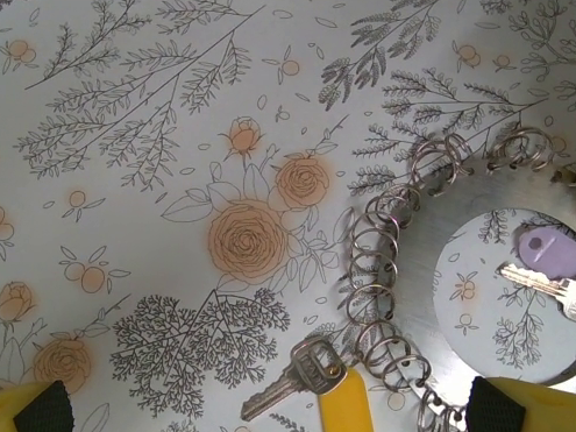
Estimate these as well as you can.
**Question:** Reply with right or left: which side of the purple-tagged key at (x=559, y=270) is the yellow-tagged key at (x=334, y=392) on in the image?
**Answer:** Left

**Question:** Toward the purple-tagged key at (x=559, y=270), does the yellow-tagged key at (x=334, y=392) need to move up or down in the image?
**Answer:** Up

